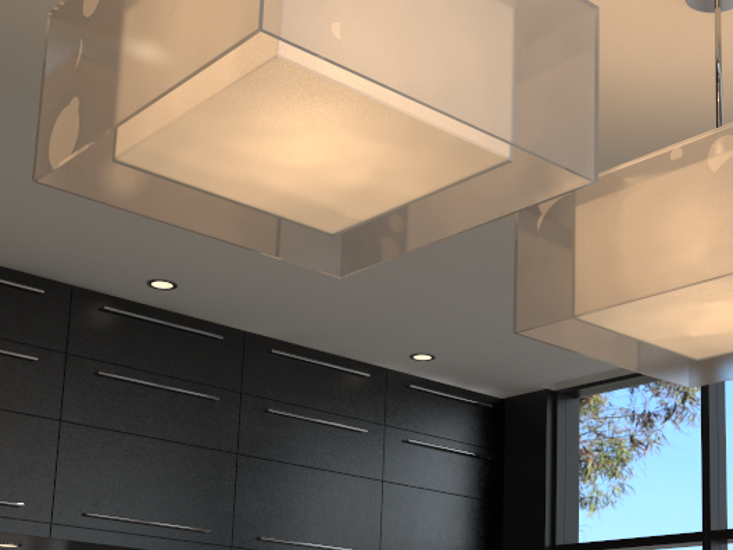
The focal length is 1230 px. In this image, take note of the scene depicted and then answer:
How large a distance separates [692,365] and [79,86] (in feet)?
4.91

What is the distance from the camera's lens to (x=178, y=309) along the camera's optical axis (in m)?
4.51

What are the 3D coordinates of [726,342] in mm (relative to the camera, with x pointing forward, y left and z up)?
(2388, -702, -131)

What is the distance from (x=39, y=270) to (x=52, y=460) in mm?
640

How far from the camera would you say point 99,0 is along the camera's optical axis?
1.67 m

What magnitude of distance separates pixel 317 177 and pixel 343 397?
3.25 m

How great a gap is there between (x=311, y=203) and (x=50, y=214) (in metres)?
2.06

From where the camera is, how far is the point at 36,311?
4.16 meters

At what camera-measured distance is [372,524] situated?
16.0 feet

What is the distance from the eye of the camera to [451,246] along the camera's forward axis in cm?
381

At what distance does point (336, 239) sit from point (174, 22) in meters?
0.64

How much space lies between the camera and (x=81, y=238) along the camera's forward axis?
153 inches

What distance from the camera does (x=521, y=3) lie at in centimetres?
162

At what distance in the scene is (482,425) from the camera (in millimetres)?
5415

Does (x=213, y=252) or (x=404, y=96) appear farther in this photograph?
(x=213, y=252)

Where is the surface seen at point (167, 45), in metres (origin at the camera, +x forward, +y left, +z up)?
(1.49, 0.23, 0.26)

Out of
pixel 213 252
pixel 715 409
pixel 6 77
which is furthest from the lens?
pixel 715 409

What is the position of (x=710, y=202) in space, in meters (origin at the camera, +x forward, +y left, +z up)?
(2.02, -0.56, 0.12)

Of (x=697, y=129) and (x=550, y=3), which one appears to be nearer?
(x=550, y=3)

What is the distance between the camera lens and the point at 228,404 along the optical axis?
4.57 m

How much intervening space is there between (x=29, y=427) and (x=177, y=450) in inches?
22.2

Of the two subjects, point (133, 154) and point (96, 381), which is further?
point (96, 381)

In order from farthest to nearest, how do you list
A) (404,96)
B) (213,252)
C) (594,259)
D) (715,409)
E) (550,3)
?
(715,409), (213,252), (594,259), (550,3), (404,96)
